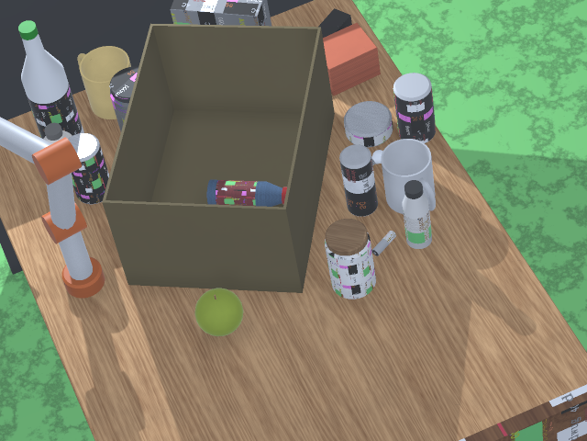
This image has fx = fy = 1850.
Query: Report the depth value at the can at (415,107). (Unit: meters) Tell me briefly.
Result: Depth: 3.17 m.
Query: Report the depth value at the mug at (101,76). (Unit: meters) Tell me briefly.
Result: Depth: 3.41 m.
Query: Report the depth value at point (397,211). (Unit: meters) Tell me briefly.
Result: Depth: 3.16 m.
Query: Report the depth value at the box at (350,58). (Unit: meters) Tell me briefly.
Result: Depth: 3.31 m.
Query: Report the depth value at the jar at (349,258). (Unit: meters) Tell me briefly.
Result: Depth: 2.97 m.
